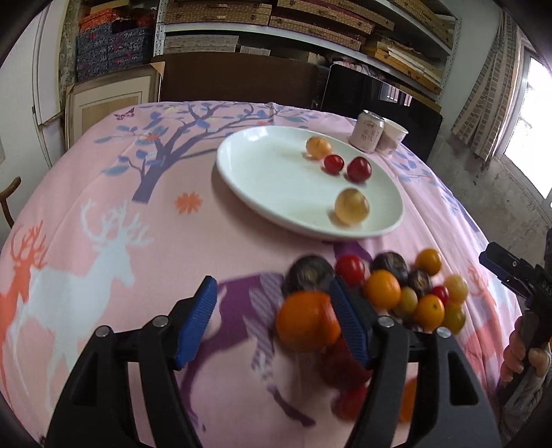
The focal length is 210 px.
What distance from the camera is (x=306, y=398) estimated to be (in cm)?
11.3

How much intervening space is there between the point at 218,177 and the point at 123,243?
0.460ft

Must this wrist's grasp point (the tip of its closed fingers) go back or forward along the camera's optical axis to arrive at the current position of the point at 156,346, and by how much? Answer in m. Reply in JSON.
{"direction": "back", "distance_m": 0.072}

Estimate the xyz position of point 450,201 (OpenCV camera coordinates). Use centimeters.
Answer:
(41.1, -6.0, 36.1)

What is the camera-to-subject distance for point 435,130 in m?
1.098

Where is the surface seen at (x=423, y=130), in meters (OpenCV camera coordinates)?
(1.071, -0.686, 1.106)

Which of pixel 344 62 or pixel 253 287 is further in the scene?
pixel 344 62

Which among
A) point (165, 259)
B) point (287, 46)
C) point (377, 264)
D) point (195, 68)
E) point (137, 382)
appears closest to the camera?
point (137, 382)

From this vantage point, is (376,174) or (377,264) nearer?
(377,264)

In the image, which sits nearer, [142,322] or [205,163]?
[142,322]

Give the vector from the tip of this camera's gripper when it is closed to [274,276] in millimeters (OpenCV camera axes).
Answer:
(1, 8, 51)

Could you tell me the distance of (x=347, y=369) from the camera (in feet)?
0.344

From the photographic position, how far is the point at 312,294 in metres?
0.133

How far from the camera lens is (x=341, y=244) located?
0.727 feet

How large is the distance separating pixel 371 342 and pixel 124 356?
0.318 ft

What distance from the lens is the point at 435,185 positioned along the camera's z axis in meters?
0.383

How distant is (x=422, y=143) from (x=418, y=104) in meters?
0.302

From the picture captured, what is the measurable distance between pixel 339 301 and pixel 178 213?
0.180 meters

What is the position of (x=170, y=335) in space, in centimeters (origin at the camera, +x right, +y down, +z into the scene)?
(-4.0, 4.2, 6.8)

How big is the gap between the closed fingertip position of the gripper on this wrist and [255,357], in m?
0.060

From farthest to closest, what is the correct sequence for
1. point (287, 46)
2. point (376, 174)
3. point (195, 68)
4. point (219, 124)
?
point (287, 46) > point (195, 68) > point (219, 124) > point (376, 174)

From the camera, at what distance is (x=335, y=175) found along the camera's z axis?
31.0 centimetres

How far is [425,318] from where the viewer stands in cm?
14.2

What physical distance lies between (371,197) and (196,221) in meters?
0.238

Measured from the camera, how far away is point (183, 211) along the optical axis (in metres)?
0.211

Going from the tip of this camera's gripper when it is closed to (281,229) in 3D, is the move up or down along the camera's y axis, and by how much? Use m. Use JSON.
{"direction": "up", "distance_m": 0.033}

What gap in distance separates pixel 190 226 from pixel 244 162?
12.3cm
